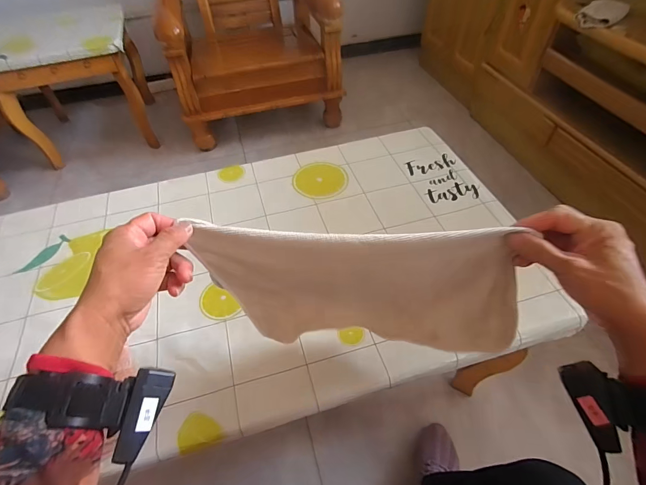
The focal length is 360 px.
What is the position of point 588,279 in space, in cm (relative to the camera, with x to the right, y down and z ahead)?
(21.9, 3.0, 29.7)

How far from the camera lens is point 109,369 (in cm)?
27.6

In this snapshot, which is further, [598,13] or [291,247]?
[598,13]

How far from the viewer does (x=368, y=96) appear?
1.980 metres

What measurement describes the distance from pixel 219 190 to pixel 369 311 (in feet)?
1.439

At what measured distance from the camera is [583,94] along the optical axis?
1.278 m

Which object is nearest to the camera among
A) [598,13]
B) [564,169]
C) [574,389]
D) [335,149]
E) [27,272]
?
[574,389]

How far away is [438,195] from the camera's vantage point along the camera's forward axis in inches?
27.58

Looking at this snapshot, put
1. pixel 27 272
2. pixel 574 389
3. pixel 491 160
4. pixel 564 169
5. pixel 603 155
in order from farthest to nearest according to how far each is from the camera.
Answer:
pixel 491 160, pixel 564 169, pixel 603 155, pixel 27 272, pixel 574 389

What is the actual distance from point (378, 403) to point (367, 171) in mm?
566

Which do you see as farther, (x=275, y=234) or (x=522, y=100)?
(x=522, y=100)

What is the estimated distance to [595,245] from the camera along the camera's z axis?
0.309 metres

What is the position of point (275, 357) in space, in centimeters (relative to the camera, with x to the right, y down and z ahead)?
(-6.7, 15.9, 49.3)

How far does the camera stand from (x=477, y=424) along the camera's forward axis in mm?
866

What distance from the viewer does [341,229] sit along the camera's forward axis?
0.648m

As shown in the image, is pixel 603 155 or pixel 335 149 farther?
pixel 603 155

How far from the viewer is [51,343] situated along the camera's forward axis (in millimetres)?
256

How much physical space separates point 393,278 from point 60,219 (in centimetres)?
66.4

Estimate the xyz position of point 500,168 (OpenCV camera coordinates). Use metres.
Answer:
(0.690, -0.288, 1.397)

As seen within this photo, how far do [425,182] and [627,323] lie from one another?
48.0 cm

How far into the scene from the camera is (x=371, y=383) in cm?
47.1

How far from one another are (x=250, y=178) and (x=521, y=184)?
1054mm

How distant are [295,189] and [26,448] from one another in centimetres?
57.2
